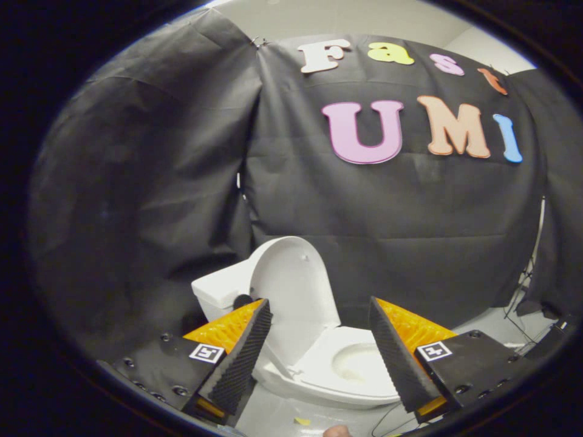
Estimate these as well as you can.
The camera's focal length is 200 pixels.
Of the black cloth wall @ <415, 243> and the toilet lid @ <294, 284>, the shallower in depth is the toilet lid.
The camera's distance to the point at <196, 161> comes out to 55.5 centimetres.
The point at <364, 196> lies at roughly 64.8 centimetres from the camera.
Relative to the camera, the point at <266, 102> sits at a depth of 70.4 centimetres.
The point at <466, 300> is at a depth of 52.4 centimetres.
